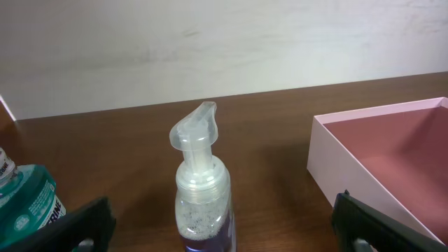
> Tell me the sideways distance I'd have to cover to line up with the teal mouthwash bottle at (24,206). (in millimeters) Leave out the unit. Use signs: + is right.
-153
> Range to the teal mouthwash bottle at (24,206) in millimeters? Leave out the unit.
173
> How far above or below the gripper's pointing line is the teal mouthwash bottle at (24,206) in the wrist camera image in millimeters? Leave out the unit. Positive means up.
-59
